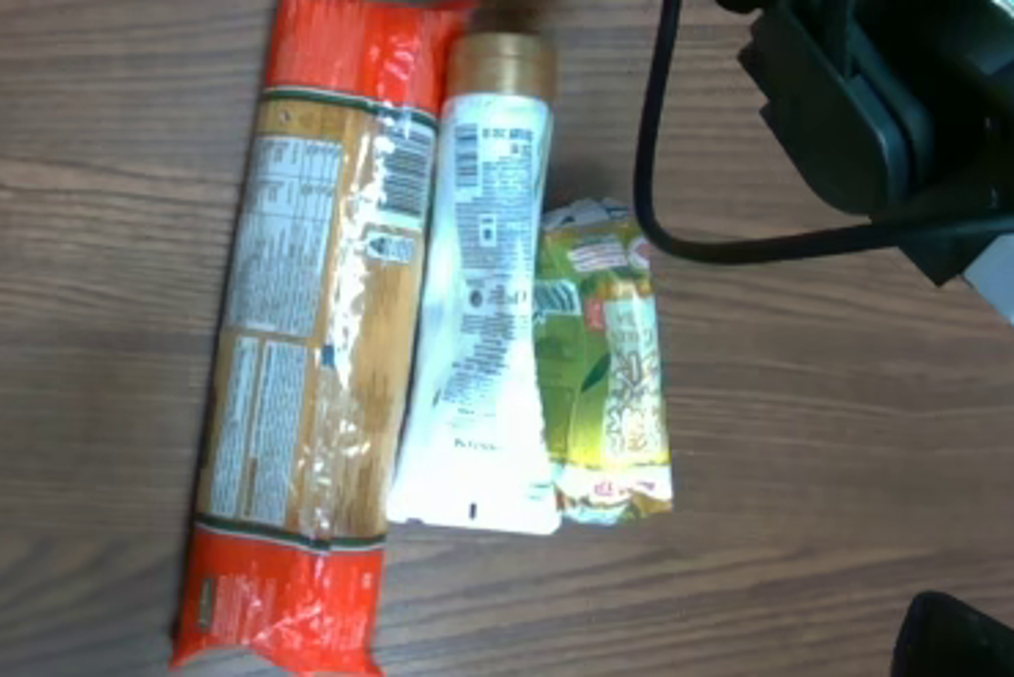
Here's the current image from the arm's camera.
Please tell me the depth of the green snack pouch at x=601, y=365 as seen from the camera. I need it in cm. Looking through the camera, the green snack pouch at x=601, y=365 is about 37.4 cm away.
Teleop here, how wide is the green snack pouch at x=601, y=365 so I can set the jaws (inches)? Width-wise, the green snack pouch at x=601, y=365 comes in at 2.0 in.
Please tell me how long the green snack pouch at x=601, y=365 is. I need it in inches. Taking its longest dimension, the green snack pouch at x=601, y=365 measures about 5.5 in.
